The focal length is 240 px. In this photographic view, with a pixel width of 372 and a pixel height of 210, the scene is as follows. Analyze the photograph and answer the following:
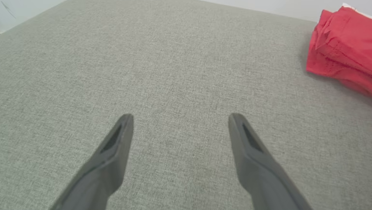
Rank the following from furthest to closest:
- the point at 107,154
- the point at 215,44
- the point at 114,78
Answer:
the point at 215,44 > the point at 114,78 > the point at 107,154

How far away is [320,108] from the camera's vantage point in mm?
230

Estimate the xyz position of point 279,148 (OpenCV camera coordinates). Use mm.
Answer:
(80, 37, 196)

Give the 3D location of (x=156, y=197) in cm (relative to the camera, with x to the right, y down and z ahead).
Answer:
(-2.1, 6.7, 16.5)

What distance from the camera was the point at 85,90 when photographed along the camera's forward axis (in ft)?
0.745

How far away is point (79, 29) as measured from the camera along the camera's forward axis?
1.044 feet

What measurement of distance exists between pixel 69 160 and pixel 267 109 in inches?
7.11

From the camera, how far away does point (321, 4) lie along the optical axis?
0.591 m

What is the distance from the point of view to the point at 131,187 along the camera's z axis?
168 mm

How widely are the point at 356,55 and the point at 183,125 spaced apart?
0.188 meters

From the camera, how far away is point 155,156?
0.185 m

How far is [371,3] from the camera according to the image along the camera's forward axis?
0.568 m

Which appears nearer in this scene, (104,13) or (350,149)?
(350,149)

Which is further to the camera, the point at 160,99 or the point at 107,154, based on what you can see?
the point at 160,99

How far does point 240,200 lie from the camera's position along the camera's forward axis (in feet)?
0.548

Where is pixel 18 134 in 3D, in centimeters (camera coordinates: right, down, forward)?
(-14.4, 2.6, 19.0)

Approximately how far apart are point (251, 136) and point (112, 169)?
54 mm

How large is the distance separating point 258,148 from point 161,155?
0.371 feet

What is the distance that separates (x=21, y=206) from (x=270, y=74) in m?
0.262

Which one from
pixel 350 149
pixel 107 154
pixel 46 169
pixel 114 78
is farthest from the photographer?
pixel 114 78

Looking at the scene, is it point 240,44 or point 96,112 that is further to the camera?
point 240,44

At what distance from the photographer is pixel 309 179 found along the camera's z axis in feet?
0.590

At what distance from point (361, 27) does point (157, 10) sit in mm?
290
